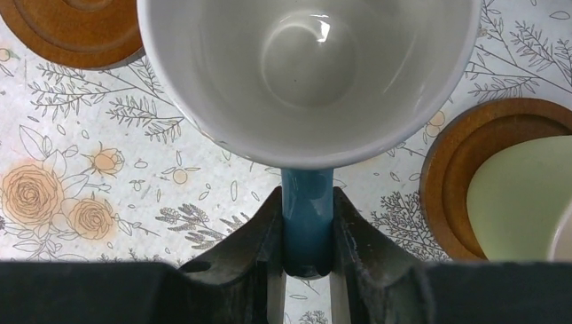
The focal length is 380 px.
From where this photo was taken, how far away is the spot at pixel <483, 88>? Roughly is fine.
Answer: roughly 22 centimetres
From where the camera stands, is the spot at pixel <398, 102> or the spot at pixel <532, 298> closer?
Answer: the spot at pixel <532, 298>
Is the camera more than 13 centimetres away from the spot at pixel <100, 254>?
Answer: yes
Let me know the depth of the spot at pixel <117, 97>. Roughly is fine.
Answer: roughly 24 centimetres
How far are the spot at pixel <545, 83> and the spot at pixel <117, 97> from each other? Roughly is fine.
Answer: roughly 26 centimetres
Work out how far the spot at pixel <410, 213> is from the spot at pixel <532, 298>. Roughly is fine.
Answer: roughly 21 centimetres
Depth to the spot at pixel <410, 213>, please. Roughly is fine.
Answer: roughly 23 centimetres
